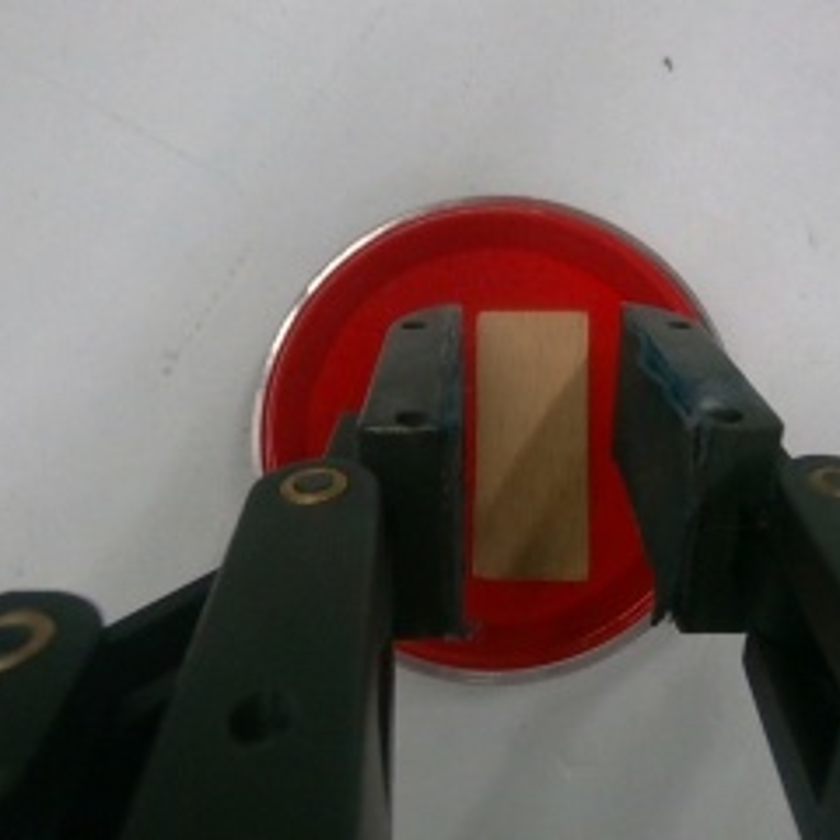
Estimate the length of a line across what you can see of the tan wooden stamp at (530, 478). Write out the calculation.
Real span ≈ 3.5 cm
Edge pixels: (530, 313), (530, 579)
Span in pixels = 579 - 313 = 266 px
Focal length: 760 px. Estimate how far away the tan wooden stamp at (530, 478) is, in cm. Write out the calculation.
Depth = focal length · real span / span in pixels = 760 · 3.5 / 266 = 10.0 cm
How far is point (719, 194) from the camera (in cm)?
14.0
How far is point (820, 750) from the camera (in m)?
0.066
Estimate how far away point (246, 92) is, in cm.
14.8
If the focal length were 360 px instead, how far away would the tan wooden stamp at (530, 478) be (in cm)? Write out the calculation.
Depth = focal length · real span / span in pixels = 360 · 3.5 / 266 = 4.7 cm
